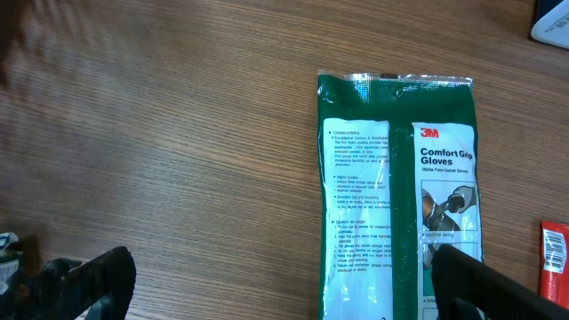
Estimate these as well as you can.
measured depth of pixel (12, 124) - 22.6 centimetres.
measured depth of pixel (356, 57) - 25.1 centimetres.
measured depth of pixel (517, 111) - 25.4 centimetres.
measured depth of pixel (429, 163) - 22.7 centimetres.
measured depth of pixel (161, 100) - 23.6 centimetres.
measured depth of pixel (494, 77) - 25.7 centimetres.
